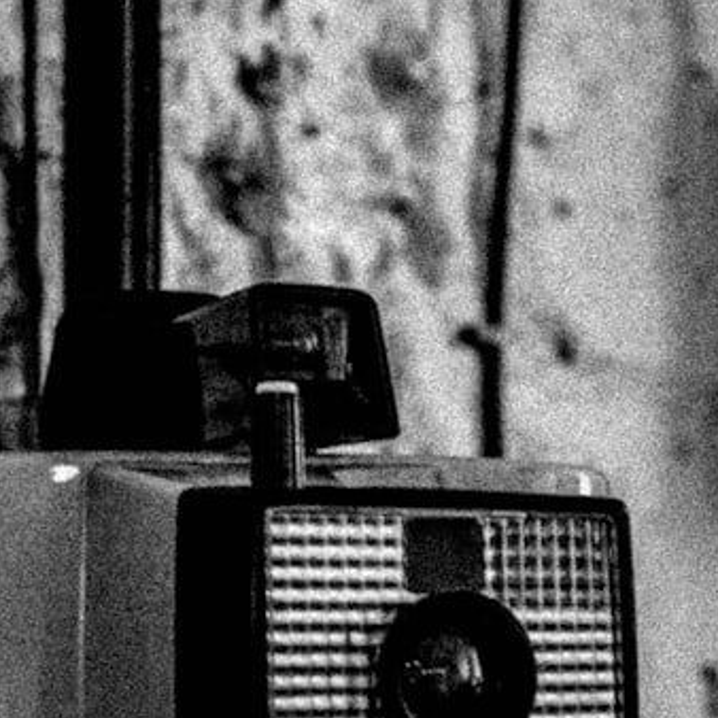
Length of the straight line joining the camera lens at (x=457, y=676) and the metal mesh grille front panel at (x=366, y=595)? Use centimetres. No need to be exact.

3 centimetres.

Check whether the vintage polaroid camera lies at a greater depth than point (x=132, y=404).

No.

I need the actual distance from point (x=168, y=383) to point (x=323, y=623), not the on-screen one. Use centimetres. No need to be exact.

12 centimetres.

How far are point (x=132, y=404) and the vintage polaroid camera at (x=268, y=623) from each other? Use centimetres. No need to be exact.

13 centimetres.

